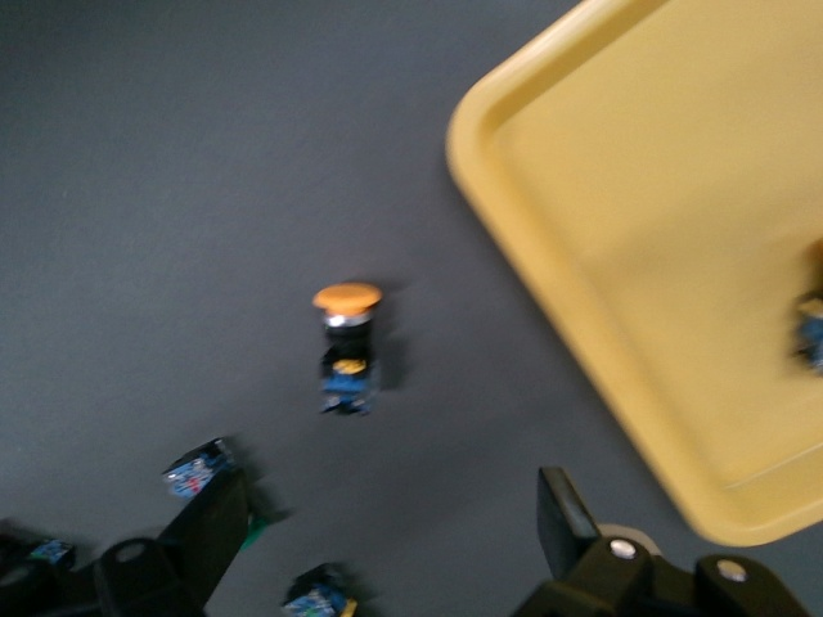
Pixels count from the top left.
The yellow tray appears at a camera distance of 28.0 centimeters.
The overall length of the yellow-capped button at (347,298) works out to 3.9 centimeters.
